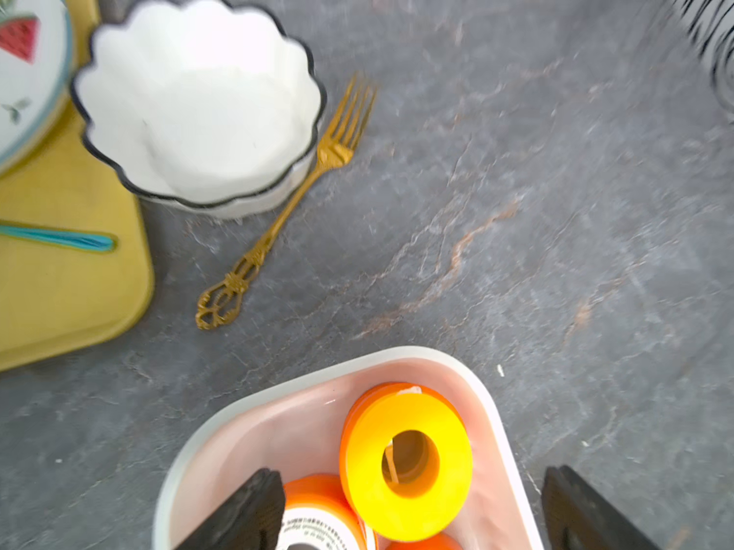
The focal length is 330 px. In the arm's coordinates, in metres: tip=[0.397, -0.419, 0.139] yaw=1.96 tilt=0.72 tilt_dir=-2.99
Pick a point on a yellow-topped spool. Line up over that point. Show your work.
Yellow-topped spool: pixel (367, 486)
Spot straight below the gripper: (386, 442)
Error right in the image ≈ -0.008 m
Error up in the image ≈ -0.017 m
Image right, in the arm's axes = (cos(yaw), sin(yaw)) = (cos(1.96), sin(1.96)) = (-0.379, 0.925)
Image up, in the arm's axes = (-sin(yaw), cos(yaw)) = (-0.925, -0.379)
Move = error right × image right + error up × image up = -0.008 × (-0.379, 0.925) + (-0.017) × (-0.925, -0.379) = (0.019, -0.001) m
Goal = tip + move = (0.397, -0.419) + (0.019, -0.001) = (0.416, -0.420) m
Distance to move = √(0.019² + (-0.001)²) = 0.019 m
Already lined up (within 0.02 m)? 0.019 < 0.02, so yes
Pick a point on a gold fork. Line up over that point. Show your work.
Gold fork: pixel (291, 203)
Spot straight below the gripper: (386, 442)
Error right in the image ≈ -0.063 m
Error up in the image ≈ 0.142 m
Image right, in the arm's axes = (cos(yaw), sin(yaw)) = (cos(1.96), sin(1.96)) = (-0.379, 0.925)
Image up, in the arm's axes = (-sin(yaw), cos(yaw)) = (-0.925, -0.379)
Move = error right × image right + error up × image up = -0.063 × (-0.379, 0.925) + 0.142 × (-0.925, -0.379) = (-0.107, -0.112) m
Goal = tip + move = (0.397, -0.419) + (-0.107, -0.112) = (0.290, -0.531) m
Distance to move = √((-0.107)² + (-0.112)²) = 0.155 m
Already lined up (within 0.02 m)? 0.155 ≥ 0.02, so no
